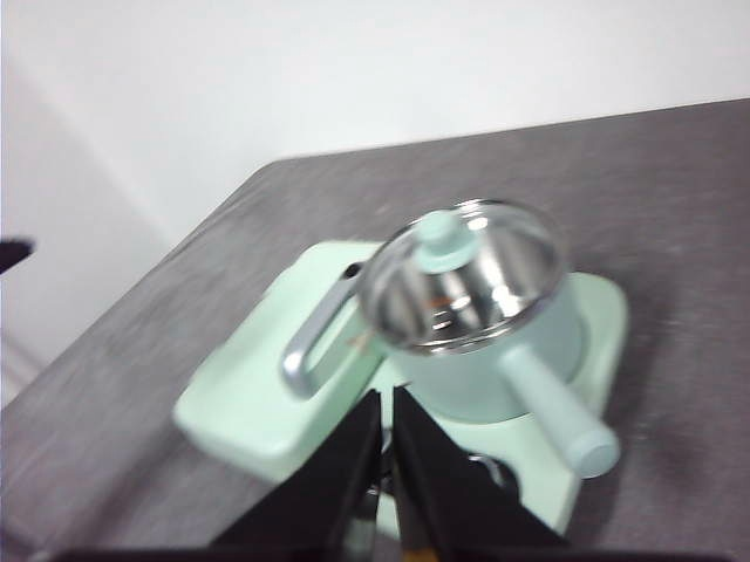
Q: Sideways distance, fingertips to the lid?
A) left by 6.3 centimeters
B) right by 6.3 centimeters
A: B) right by 6.3 centimeters
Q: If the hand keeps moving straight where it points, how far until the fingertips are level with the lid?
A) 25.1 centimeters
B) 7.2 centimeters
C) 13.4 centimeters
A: A) 25.1 centimeters
